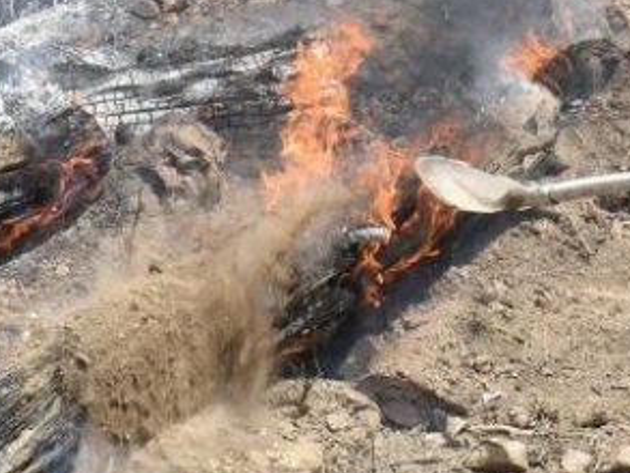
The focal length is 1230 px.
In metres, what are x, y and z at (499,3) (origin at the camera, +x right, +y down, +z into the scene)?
(1.14, -1.43, 7.43)

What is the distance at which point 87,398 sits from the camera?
3474 mm

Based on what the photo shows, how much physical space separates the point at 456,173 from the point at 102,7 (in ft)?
18.1

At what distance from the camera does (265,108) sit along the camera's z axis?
601 centimetres

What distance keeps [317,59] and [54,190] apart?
176 centimetres

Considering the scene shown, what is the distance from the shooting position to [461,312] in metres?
4.78

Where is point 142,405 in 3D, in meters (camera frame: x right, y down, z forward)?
(-0.50, 0.49, 3.64)

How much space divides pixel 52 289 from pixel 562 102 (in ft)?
9.70

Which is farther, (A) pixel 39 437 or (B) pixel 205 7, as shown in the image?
(B) pixel 205 7

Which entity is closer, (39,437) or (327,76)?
(39,437)

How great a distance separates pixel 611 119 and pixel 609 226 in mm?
985

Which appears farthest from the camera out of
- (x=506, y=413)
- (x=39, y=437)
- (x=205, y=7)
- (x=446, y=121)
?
(x=205, y=7)

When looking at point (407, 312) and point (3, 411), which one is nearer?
point (3, 411)

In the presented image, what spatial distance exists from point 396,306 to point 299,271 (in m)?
0.60

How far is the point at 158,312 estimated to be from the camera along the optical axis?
12.7 feet

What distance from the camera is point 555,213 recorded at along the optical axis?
5490mm

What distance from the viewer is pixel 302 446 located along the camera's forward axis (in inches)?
140

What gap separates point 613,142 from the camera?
615cm

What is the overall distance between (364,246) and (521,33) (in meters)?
2.94

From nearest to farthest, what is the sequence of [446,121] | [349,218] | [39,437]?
[39,437], [349,218], [446,121]

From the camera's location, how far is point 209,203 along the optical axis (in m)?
5.58

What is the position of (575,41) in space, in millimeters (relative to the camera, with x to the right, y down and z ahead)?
(1491, -1114, 6925)
